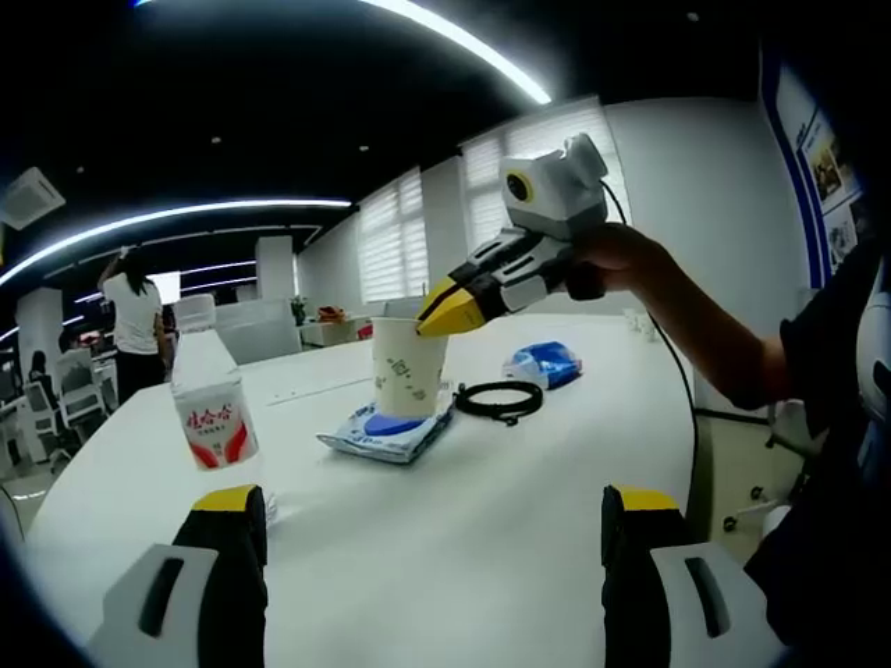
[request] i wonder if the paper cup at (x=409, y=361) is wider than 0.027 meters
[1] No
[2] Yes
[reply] [2] Yes
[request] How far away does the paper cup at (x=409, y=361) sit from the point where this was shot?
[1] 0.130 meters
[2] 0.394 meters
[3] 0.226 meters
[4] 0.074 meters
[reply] [3] 0.226 meters
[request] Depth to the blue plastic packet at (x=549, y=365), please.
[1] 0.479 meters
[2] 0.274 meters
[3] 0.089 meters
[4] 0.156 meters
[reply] [1] 0.479 meters
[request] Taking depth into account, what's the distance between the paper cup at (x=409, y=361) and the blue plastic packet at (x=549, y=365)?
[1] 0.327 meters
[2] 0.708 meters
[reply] [1] 0.327 meters
